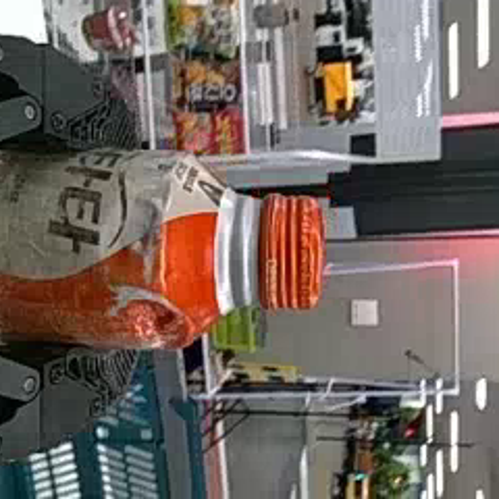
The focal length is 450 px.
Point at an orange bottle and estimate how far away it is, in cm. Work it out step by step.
Pixel: (98, 248)
Endpoints: (123, 346), (126, 153)
Size in pixels = sqrt((126 - 123)^2 + (346 - 153)^2) = 193 px
Actual size ≈ 5.9 cm
Distance from the camera = focal length * actual size / size in pixels = 450 * 5.9 / 193 = 13.8 cm
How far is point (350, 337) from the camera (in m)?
2.26
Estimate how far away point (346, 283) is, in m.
2.23
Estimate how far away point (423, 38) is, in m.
1.33
